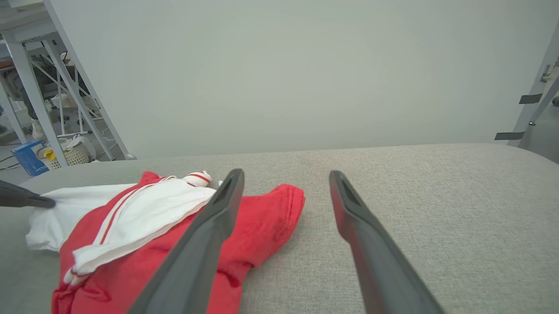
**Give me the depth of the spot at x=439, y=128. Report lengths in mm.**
The spot at x=439, y=128 sits about 480 mm away.

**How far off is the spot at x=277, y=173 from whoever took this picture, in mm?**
Its depth is about 313 mm.

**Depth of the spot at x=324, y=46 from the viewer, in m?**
It's about 0.443 m away.

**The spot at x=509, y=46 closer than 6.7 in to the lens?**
No.

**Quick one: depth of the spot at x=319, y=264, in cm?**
Looks like 19.0 cm.

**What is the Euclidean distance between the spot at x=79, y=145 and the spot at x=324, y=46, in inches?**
About 55.6 in apart.

